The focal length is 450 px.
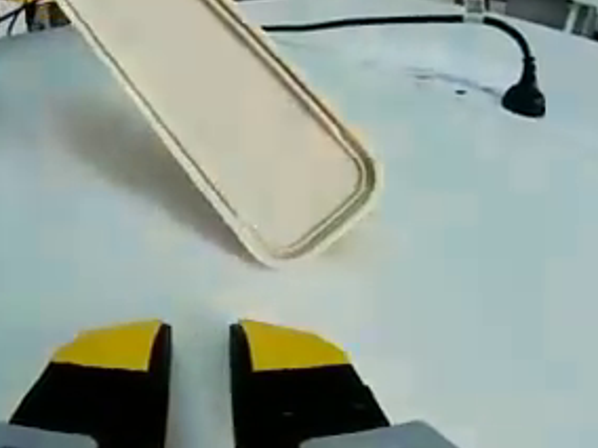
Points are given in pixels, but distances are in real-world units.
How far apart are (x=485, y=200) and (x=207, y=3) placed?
15.5 centimetres

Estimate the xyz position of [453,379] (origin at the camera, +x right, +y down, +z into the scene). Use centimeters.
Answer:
(4.7, 4.8, 12.2)

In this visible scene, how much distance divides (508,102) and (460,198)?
150 millimetres

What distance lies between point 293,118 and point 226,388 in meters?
0.099

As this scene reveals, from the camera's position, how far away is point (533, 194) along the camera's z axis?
20.7 cm

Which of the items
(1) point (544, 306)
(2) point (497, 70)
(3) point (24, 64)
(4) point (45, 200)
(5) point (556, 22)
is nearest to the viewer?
(1) point (544, 306)

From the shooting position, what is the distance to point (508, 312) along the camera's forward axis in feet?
0.471

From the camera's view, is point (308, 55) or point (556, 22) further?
point (556, 22)

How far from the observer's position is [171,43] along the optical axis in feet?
0.522

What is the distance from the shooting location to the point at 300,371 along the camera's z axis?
0.093m

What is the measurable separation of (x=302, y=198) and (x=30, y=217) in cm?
11.3

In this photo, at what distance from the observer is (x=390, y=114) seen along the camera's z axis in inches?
11.09

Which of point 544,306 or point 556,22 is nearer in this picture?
point 544,306

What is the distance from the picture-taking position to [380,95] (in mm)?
312

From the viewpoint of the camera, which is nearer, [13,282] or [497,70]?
[13,282]

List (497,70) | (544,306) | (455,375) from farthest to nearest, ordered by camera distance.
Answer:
1. (497,70)
2. (544,306)
3. (455,375)

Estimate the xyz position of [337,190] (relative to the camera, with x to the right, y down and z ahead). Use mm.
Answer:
(14, -12, 165)

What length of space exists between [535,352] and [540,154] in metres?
0.159

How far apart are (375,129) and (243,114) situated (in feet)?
0.398

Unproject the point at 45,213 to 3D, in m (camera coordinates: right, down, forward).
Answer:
(-0.106, -0.001, 0.167)

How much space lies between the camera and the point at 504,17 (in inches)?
29.34

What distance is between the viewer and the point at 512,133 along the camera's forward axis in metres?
0.270

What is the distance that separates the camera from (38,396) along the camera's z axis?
0.073m
